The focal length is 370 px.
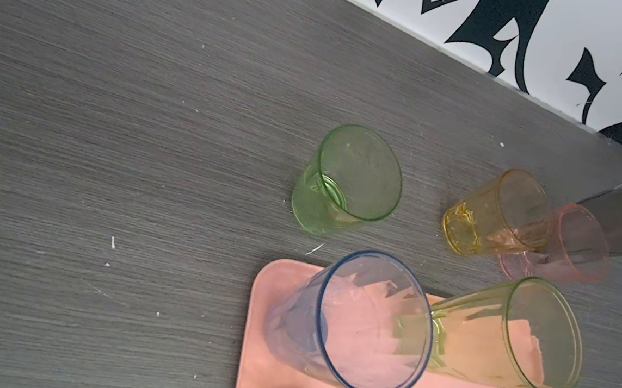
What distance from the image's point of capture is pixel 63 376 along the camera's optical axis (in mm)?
253

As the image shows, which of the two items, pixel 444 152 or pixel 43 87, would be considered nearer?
pixel 43 87

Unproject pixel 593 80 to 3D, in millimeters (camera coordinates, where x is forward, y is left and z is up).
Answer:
(639, -464, 171)

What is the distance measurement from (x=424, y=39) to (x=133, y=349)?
1.865 feet

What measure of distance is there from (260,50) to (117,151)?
195 millimetres

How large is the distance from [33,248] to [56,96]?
0.415 ft

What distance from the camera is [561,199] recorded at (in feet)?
1.926

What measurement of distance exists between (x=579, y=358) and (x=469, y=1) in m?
0.456

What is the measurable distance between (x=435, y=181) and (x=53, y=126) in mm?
419

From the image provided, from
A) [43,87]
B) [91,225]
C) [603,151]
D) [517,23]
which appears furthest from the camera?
[603,151]

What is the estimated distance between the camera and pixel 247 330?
31.5 centimetres

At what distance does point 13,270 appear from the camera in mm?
263

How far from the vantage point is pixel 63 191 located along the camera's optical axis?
296 mm

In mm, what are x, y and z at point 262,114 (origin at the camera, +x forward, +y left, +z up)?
(403, 53, 78)

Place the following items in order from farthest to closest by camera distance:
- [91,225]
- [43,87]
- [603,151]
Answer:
[603,151] > [43,87] > [91,225]

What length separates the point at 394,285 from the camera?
0.251 metres

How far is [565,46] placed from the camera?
594 millimetres

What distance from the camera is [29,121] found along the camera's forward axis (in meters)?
0.303

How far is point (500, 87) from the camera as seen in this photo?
1.985 feet

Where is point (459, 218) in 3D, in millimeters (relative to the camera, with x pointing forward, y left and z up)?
(435, -174, -29)

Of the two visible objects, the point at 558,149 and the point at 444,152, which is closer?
the point at 444,152

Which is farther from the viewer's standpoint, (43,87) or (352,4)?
(352,4)

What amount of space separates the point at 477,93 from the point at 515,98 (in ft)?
0.287
